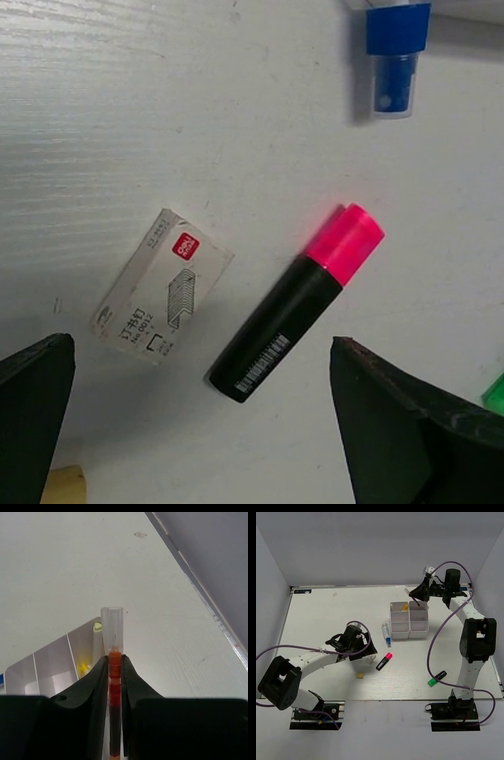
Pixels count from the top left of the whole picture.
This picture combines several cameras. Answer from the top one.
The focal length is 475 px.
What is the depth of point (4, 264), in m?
0.161
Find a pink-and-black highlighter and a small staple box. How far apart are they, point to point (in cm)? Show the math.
Pink-and-black highlighter: at (296, 306), depth ≈ 21.4 cm
Small staple box: at (163, 285), depth ≈ 17.6 cm
Difference in the image plane ≈ 5.6 cm
Depth difference = 21.4 - 17.6 = 3.8 cm
Distance = sqrt(difference in the image plane^2 + depth difference^2) = sqrt(5.6^2 + 3.8^2) = 6.8 cm
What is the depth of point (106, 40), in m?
0.150
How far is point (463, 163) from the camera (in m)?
0.254
